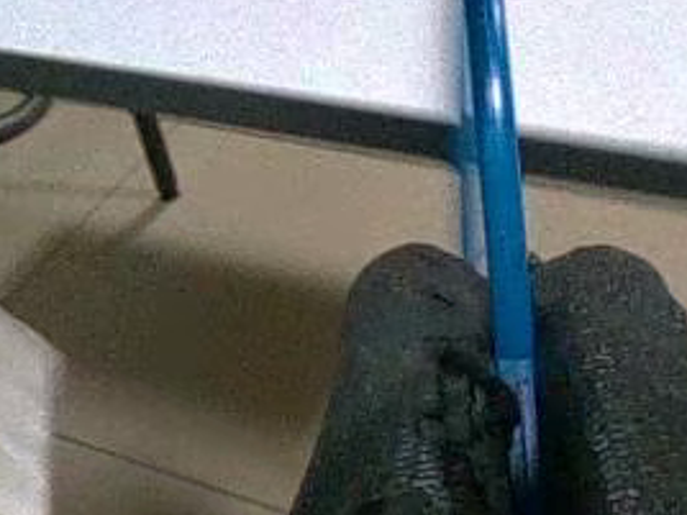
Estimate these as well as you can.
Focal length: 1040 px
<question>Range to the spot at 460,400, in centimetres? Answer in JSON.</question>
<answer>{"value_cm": 7}</answer>
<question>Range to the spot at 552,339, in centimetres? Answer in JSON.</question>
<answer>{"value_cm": 8}</answer>
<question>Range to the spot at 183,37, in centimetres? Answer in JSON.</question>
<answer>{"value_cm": 30}</answer>
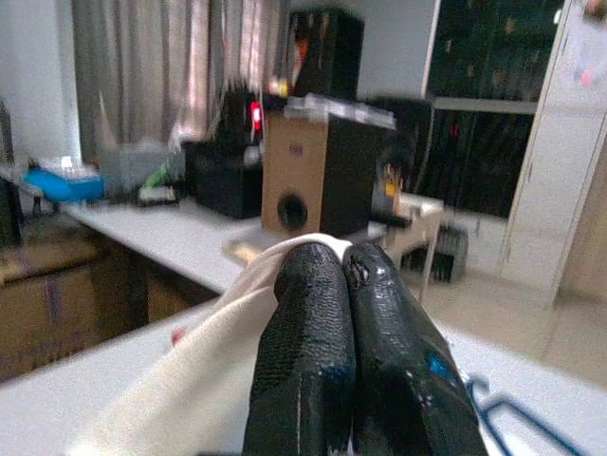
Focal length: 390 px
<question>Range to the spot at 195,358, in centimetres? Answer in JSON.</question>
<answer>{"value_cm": 10}</answer>
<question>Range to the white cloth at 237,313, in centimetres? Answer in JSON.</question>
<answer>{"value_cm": 10}</answer>
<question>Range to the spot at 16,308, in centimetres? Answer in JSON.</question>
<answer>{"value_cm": 94}</answer>
